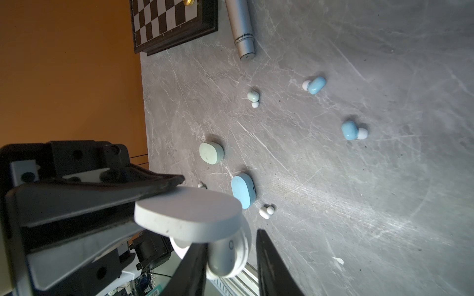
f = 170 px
the silver cylinder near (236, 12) lateral displacement from the fingertips ... 1 centimeter to the right
the silver cylinder vert. offset from the tool axis, wrist cam ... 14 centimeters up
the silver cylinder distance from viewpoint ... 25 centimeters
